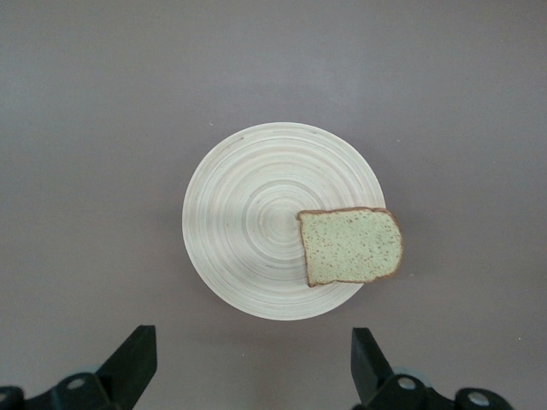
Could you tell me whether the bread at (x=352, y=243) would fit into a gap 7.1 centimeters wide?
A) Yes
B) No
B) No
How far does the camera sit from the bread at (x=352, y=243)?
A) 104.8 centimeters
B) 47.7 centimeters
B) 47.7 centimeters
